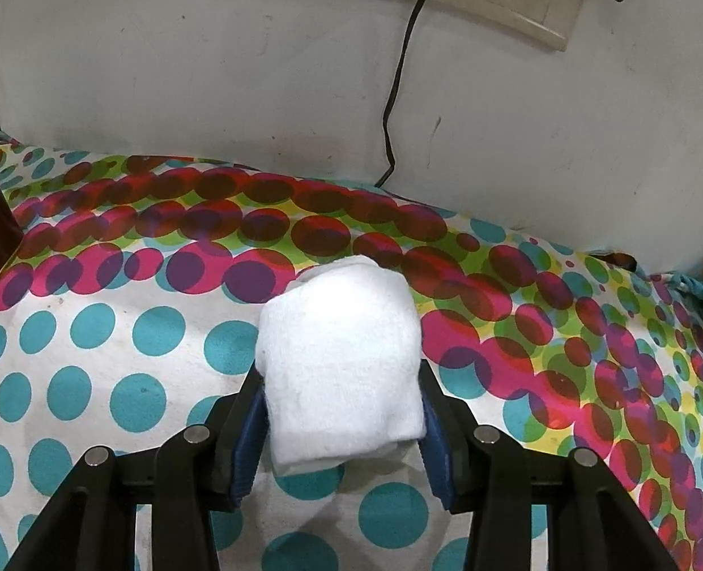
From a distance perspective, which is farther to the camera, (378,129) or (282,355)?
(378,129)

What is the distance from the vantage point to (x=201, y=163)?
204 millimetres

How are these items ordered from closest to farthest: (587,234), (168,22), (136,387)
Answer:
(136,387) → (168,22) → (587,234)

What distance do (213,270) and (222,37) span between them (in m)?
0.130

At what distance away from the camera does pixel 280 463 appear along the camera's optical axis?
0.079 m

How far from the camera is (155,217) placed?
0.555 ft

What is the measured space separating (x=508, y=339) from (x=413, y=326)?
81mm

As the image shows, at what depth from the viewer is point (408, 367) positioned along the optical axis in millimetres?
92

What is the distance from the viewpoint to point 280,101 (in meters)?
0.175

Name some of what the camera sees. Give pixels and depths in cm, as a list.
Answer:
- table (126,394): 11.0 cm

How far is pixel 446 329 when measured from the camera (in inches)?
5.98

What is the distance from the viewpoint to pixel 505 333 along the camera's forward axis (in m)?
0.155

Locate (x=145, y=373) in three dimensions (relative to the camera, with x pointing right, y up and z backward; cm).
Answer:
(-8.1, -3.5, -11.7)

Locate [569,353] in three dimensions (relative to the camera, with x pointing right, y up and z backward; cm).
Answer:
(11.2, -3.5, -15.1)

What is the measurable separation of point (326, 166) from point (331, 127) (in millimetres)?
28

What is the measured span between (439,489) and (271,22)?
0.207 m

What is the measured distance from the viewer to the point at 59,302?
0.126 meters
